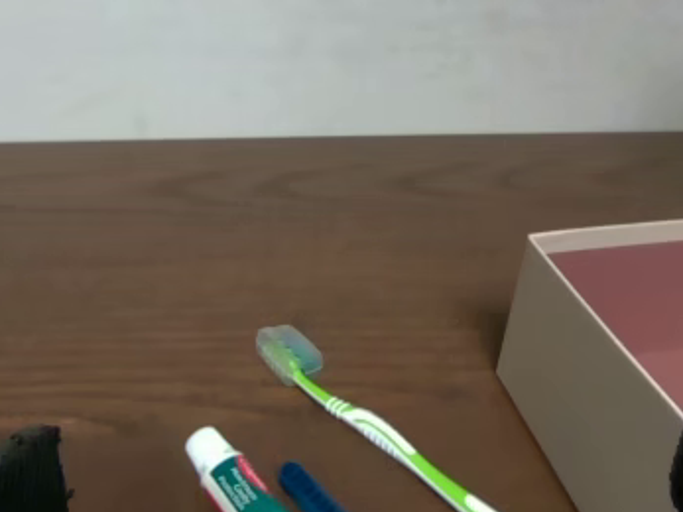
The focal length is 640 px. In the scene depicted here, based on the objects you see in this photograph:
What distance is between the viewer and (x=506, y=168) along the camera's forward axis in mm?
586

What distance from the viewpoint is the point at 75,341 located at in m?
0.37

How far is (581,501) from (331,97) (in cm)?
43.1

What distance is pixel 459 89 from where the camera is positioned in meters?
0.62

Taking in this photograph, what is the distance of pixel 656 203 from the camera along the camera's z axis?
53.8cm

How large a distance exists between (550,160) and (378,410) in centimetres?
36.8

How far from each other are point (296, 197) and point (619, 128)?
0.38 meters

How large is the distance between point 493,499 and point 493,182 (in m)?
0.33

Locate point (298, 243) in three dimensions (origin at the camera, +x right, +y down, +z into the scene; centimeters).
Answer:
(-3.1, -1.0, 46.3)

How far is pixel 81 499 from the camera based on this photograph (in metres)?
0.28

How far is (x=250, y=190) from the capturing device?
0.53m

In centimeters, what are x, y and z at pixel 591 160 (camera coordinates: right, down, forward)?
(24.2, -9.3, 60.8)

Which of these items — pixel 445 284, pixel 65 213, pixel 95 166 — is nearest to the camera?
pixel 445 284

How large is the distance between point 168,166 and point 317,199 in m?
0.14

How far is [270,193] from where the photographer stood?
0.53m

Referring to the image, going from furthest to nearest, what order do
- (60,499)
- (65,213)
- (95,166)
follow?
1. (95,166)
2. (65,213)
3. (60,499)

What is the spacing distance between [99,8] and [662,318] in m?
0.49

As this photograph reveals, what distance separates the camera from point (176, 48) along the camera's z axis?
1.831ft

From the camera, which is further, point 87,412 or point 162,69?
point 162,69

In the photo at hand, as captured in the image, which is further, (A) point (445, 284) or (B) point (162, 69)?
(B) point (162, 69)

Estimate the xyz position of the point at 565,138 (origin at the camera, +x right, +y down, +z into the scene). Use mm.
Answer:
(233, -122, 653)

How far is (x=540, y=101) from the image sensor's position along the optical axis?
63.9cm

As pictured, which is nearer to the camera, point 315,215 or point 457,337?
point 457,337
